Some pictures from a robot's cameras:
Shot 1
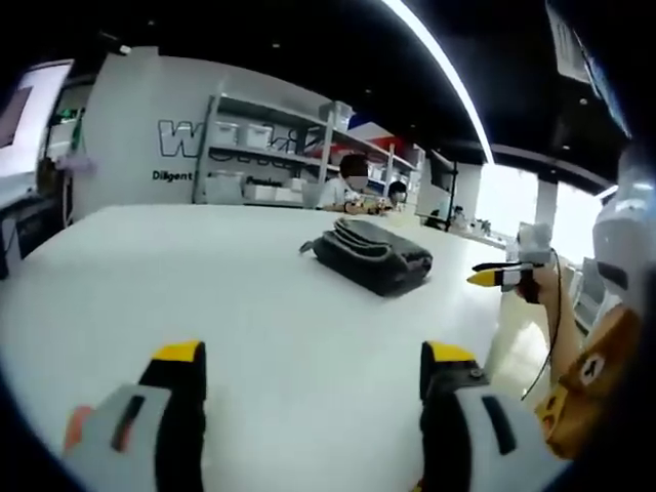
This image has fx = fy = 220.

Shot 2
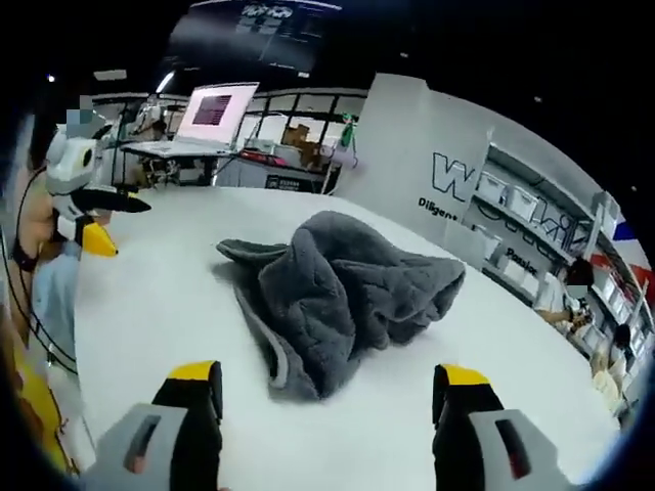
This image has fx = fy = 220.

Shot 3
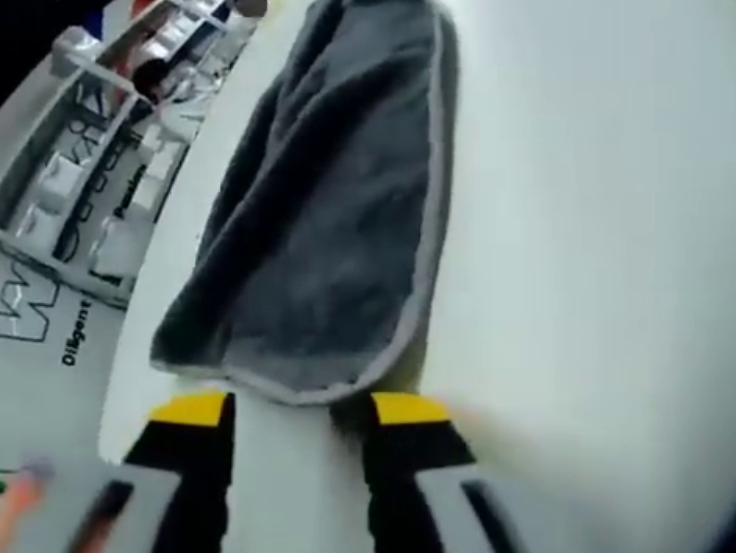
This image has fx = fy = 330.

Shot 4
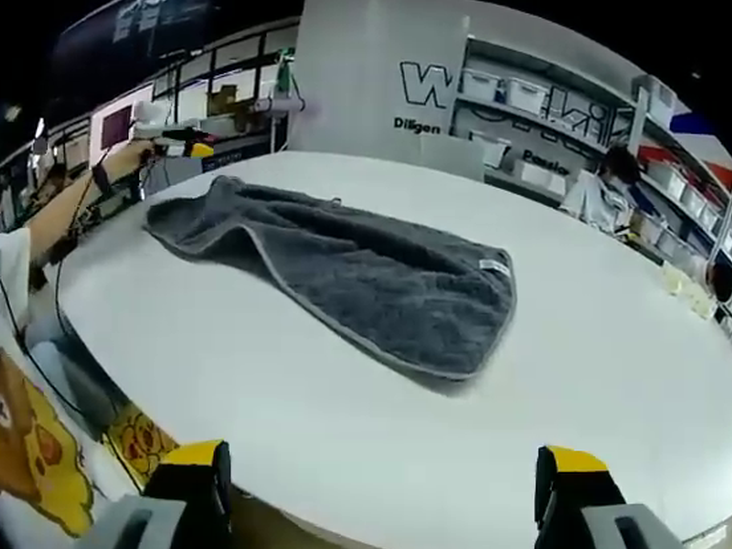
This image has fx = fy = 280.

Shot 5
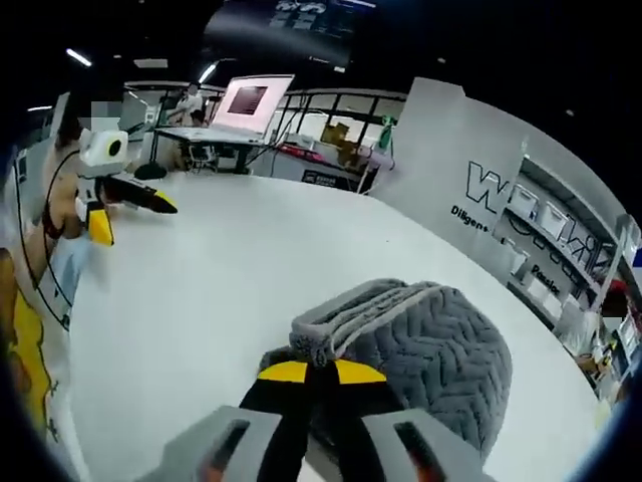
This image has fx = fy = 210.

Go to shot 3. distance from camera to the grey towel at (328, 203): 0.203m
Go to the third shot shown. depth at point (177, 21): 2.440m
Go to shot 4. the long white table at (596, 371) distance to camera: 0.232m
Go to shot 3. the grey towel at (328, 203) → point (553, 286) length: 0.143m
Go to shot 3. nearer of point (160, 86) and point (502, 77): point (502, 77)
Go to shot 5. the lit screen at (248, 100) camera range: 0.549m
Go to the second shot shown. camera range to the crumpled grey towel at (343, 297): 0.183m
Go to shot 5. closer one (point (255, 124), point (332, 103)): point (255, 124)
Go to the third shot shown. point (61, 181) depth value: 1.321m
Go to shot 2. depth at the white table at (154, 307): 0.163m
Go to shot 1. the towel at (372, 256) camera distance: 0.342m
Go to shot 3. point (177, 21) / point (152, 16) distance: 0.373m
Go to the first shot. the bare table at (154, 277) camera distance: 0.242m
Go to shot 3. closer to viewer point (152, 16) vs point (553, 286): point (553, 286)
